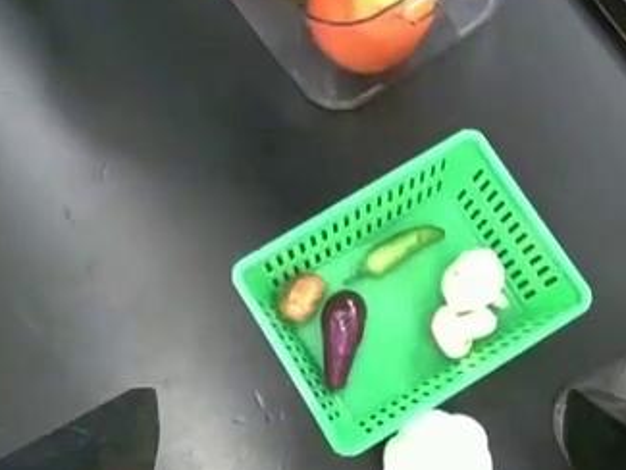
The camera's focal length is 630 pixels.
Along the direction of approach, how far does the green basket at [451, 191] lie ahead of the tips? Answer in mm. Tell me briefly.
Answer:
280 mm or so.
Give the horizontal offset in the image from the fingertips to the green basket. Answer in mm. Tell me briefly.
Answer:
Looks like 69 mm to the right.
